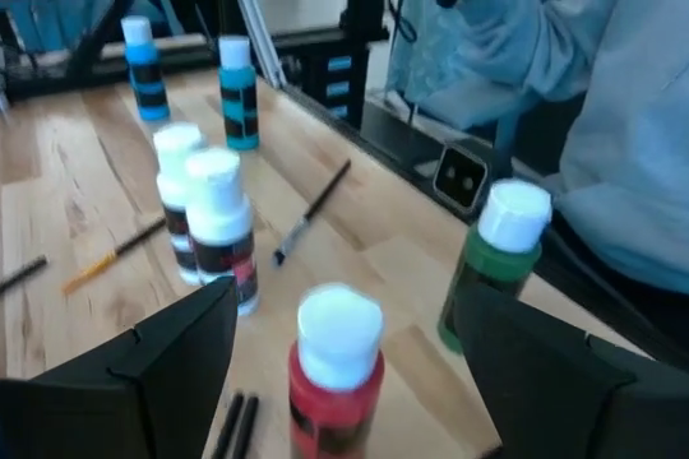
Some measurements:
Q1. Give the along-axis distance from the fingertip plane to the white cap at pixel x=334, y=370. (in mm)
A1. 6 mm

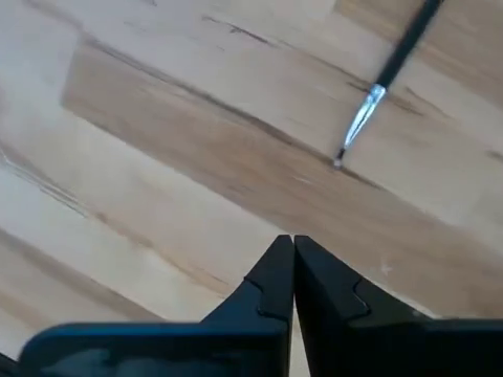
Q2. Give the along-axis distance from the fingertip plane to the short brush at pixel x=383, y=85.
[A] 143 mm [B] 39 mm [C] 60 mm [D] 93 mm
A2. [C]

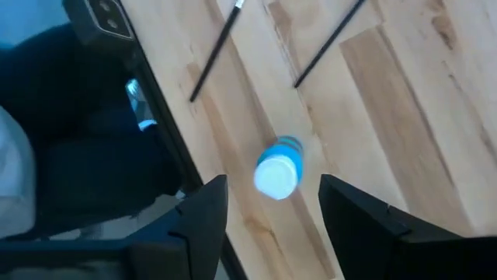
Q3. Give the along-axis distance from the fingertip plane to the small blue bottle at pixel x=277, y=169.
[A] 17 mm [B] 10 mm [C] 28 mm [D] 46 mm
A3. [D]

